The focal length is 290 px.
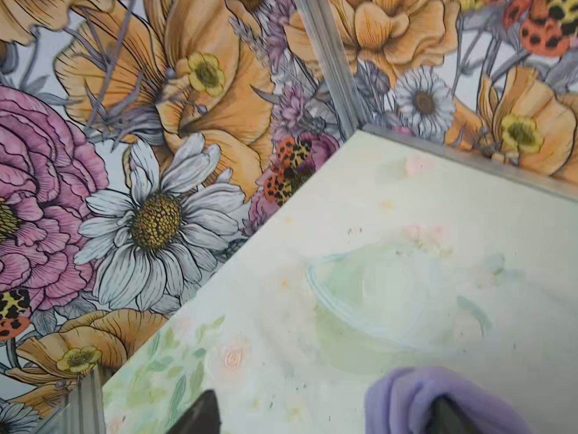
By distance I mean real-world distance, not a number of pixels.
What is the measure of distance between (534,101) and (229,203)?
1.726ft

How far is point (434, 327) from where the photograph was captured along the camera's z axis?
337mm

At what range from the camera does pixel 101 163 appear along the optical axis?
1.611 ft

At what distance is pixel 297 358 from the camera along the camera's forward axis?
1.329 feet

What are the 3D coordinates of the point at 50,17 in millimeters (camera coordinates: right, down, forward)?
(-284, -225, 411)

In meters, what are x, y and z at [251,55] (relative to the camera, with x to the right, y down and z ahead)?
(-0.061, -0.261, 0.542)

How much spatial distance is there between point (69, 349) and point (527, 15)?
0.825 meters

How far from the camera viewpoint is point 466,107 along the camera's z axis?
1.444ft

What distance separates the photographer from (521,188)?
385mm

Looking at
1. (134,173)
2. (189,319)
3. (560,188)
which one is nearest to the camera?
(560,188)

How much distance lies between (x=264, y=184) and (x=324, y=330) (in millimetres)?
341

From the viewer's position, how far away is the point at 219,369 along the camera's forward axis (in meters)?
0.460

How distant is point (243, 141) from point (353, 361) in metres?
0.420

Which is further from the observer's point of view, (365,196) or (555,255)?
(365,196)

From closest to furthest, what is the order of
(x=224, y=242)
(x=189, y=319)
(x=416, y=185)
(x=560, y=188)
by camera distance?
(x=560, y=188), (x=416, y=185), (x=189, y=319), (x=224, y=242)

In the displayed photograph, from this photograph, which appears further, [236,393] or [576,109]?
[236,393]

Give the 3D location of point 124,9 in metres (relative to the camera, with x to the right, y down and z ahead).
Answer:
(-0.215, -0.257, 0.441)

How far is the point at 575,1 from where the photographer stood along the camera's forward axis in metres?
0.266

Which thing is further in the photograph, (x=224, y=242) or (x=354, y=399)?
(x=224, y=242)

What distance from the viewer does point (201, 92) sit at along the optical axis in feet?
1.718

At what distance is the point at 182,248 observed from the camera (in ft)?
2.000

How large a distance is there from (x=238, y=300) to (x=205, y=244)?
0.159 m

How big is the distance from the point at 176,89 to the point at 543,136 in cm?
54.3
